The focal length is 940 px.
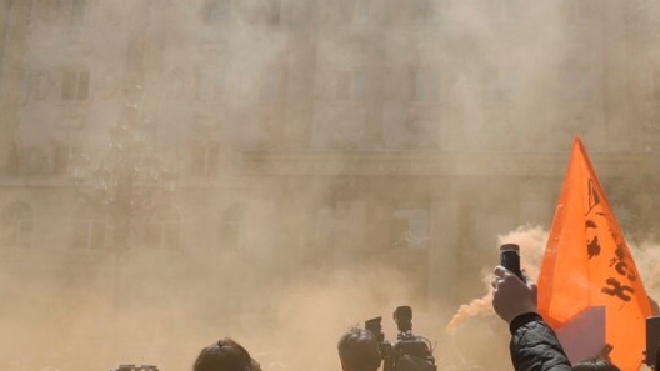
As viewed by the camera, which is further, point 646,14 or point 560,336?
point 646,14

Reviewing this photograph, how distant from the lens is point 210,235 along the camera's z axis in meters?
30.2

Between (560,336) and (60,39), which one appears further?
(60,39)

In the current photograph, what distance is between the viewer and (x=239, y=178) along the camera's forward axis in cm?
3038

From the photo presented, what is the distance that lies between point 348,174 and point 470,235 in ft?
14.1

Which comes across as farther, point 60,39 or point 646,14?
point 60,39

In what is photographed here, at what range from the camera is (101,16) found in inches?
1320

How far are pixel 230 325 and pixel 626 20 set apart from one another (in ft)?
47.6

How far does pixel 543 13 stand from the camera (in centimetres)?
2774

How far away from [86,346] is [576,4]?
16847mm

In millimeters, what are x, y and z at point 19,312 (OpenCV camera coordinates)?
(-9087, 3764, 30174)

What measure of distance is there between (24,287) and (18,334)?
3.09 meters

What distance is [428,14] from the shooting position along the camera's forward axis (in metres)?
29.5

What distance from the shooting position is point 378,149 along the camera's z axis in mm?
29141

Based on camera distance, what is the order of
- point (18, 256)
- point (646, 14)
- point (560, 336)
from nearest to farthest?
point (560, 336), point (646, 14), point (18, 256)

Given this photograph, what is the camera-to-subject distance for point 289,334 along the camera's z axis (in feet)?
85.4

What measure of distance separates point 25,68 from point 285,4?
961 cm

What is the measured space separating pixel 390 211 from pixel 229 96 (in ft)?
23.2

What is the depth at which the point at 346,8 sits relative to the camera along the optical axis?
30.4 m

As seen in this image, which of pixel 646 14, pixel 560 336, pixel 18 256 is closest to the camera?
pixel 560 336

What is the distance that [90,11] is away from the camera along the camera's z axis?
111 feet

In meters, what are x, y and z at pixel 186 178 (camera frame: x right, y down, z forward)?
(-4.42, -0.26, 30.94)

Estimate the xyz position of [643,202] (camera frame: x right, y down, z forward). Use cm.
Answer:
(822, 48, 2393)
